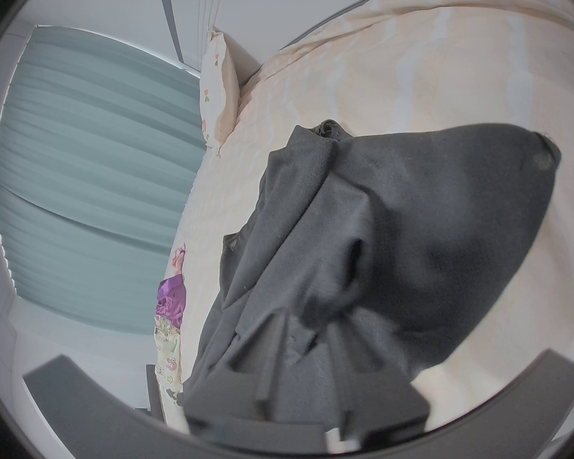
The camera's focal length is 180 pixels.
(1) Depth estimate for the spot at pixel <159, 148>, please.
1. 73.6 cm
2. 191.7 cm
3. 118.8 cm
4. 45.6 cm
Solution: 3
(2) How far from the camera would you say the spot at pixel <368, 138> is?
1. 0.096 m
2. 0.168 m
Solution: 1
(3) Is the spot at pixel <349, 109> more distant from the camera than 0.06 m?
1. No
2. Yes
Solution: 2
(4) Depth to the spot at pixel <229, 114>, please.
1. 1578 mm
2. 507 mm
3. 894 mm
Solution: 2
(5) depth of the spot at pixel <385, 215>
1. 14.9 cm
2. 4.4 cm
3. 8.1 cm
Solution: 3
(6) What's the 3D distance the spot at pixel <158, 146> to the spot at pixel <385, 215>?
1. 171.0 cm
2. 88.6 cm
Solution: 1
